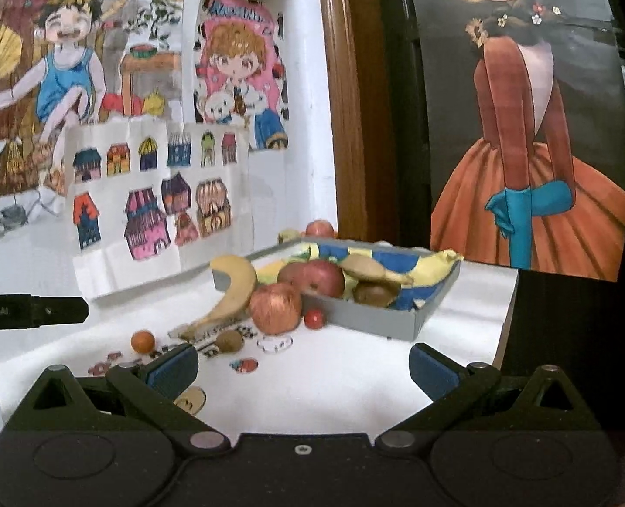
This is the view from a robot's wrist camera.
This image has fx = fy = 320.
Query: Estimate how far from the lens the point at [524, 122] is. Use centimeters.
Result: 65.8 centimeters
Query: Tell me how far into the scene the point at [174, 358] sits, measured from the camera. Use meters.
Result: 0.102 meters
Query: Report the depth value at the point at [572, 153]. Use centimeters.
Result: 60.4 centimeters
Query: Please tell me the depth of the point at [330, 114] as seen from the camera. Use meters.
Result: 0.736 meters
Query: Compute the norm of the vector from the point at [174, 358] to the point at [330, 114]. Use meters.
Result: 0.741 meters
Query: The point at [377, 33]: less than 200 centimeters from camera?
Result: yep
